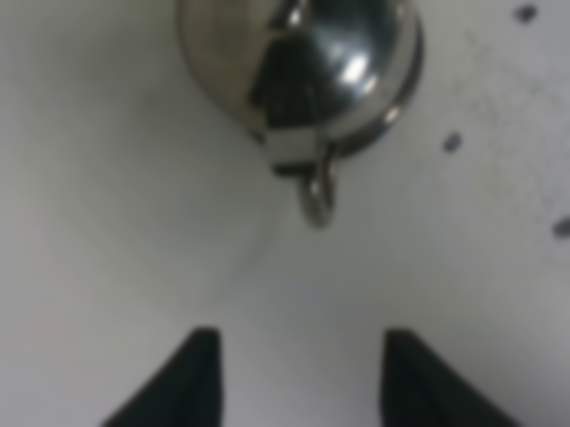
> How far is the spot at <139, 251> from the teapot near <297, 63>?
about 16.5 centimeters
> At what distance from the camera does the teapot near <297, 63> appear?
about 16.6 centimeters
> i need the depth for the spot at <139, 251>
about 29.3 centimeters
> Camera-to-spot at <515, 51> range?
about 24.6 centimeters
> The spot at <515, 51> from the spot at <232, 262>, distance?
about 16.9 centimeters
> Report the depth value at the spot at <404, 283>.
about 26.9 centimeters
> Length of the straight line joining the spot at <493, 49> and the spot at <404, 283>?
about 11.7 centimeters
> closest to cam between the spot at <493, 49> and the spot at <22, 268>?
the spot at <493, 49>
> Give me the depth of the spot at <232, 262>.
about 28.4 centimeters
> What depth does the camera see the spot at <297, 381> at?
about 28.5 centimeters
